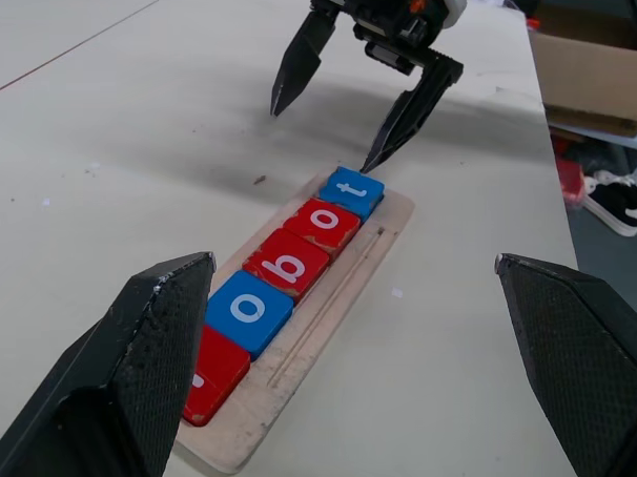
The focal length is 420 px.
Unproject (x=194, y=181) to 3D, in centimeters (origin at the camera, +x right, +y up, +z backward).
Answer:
(-7.2, 3.3, -24.1)

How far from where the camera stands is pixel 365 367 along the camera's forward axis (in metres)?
0.172

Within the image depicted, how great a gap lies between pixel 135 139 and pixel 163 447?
0.760 ft

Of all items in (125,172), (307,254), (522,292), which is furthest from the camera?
(125,172)

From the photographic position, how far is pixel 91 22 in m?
0.369

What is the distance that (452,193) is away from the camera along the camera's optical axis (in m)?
0.256

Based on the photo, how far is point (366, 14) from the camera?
8.89 inches

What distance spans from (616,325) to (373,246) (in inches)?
6.18

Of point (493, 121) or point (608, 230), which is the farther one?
point (608, 230)

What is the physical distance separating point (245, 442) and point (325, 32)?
24.2 centimetres

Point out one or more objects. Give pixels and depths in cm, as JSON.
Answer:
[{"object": "wooden tray", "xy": [344, 290], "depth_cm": 19.8}]

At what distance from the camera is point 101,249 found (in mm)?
199

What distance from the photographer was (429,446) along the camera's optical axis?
152 millimetres

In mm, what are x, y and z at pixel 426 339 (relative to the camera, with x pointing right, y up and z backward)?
(48, -46, -184)

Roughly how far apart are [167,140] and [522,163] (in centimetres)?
24.1

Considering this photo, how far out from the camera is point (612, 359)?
0.062 metres

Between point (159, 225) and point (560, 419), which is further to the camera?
point (159, 225)

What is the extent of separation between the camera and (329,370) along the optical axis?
0.558ft
